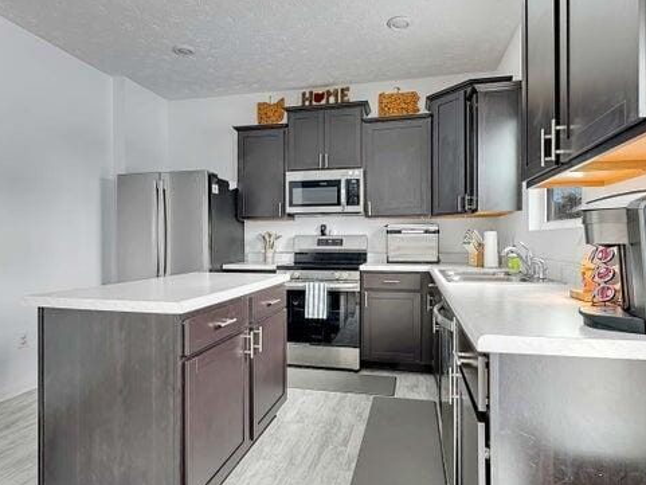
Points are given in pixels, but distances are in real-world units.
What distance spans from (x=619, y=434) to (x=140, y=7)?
345 centimetres

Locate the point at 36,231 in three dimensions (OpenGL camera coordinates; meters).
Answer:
(-2.28, 0.08, -3.40)

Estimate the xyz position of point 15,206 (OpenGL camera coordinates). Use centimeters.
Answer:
(-231, 27, -322)

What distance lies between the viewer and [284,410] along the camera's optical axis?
2879 millimetres

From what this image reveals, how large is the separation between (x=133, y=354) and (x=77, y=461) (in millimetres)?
489

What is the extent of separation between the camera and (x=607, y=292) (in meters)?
1.29

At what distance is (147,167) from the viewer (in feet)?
15.4

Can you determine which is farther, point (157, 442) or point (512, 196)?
point (512, 196)

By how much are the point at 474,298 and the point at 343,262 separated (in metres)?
2.70

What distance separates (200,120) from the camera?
4.97m

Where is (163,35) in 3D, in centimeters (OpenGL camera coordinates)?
(-125, 161, -340)

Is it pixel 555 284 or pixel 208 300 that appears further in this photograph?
pixel 555 284

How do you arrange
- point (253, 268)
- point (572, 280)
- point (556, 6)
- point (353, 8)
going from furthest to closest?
point (253, 268) > point (353, 8) > point (572, 280) > point (556, 6)

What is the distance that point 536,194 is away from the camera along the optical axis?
121 inches

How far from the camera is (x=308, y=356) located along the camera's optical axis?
385 cm

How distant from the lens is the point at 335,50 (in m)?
3.68

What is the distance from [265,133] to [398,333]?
2334mm

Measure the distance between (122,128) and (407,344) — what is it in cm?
342

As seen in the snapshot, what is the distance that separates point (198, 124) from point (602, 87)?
14.7 ft

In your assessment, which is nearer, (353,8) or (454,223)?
(353,8)

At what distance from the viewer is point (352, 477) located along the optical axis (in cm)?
207

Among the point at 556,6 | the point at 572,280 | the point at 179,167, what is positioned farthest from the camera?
the point at 179,167

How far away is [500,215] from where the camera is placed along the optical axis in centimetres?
399
